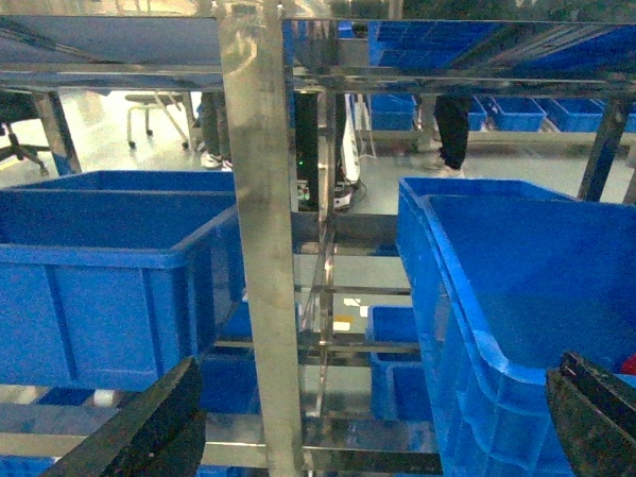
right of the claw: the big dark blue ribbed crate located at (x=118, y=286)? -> no
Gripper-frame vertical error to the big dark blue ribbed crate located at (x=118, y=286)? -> Move the gripper 17.6 cm down.
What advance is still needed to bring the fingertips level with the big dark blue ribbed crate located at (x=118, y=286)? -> Around 29.6 cm to go.
